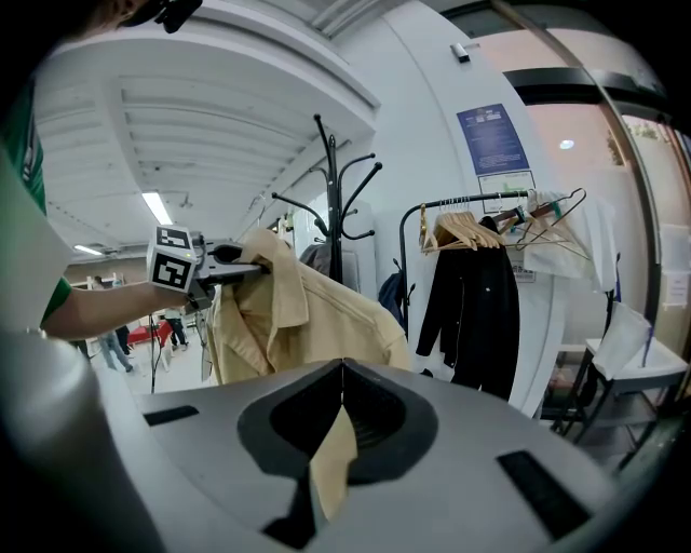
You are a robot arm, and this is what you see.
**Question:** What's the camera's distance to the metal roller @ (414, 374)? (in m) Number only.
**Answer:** No metal roller visible.

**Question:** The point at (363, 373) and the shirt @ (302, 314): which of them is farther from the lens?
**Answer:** shirt @ (302, 314)

